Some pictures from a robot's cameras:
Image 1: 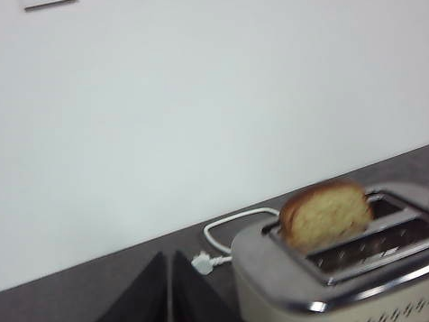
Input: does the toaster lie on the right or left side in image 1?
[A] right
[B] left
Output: A
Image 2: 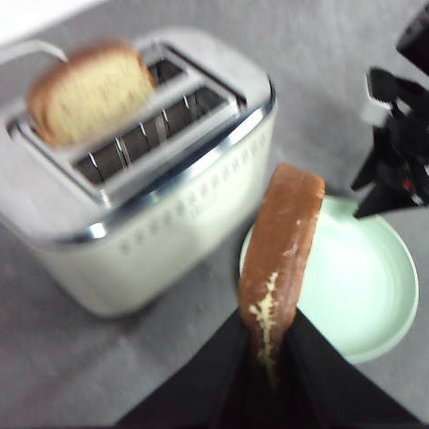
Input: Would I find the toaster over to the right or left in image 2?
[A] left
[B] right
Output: A
